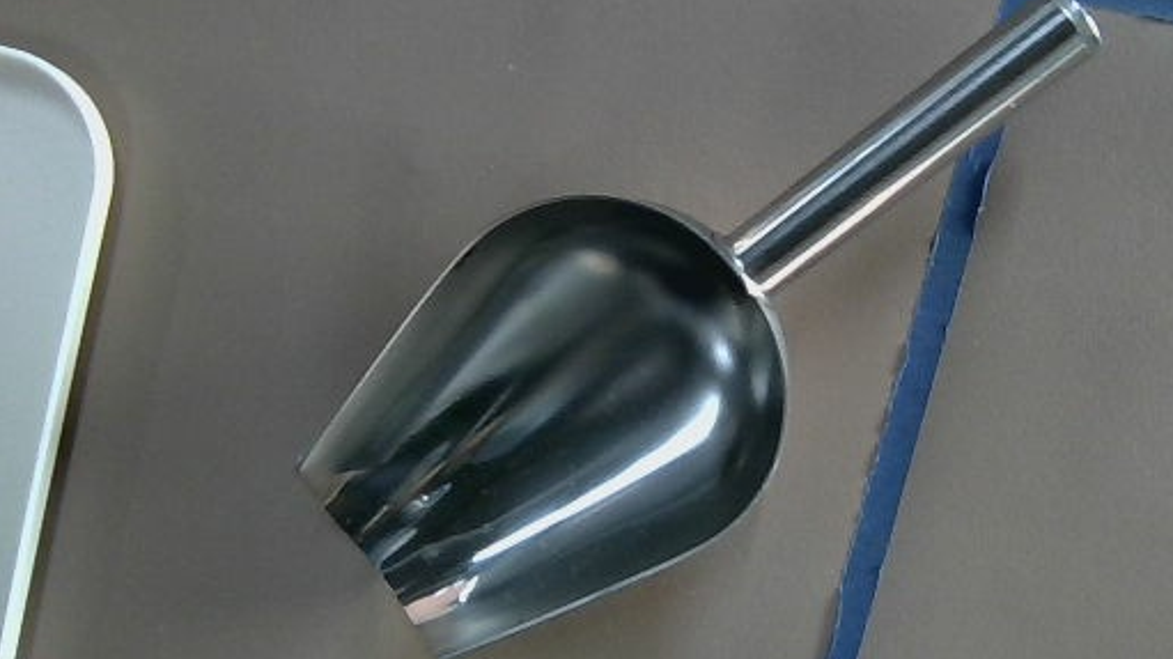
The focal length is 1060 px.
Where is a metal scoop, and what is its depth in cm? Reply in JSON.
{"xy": [563, 423], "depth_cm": 28.6}
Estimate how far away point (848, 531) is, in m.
0.30
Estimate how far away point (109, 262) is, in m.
0.33
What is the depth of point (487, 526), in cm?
29.7
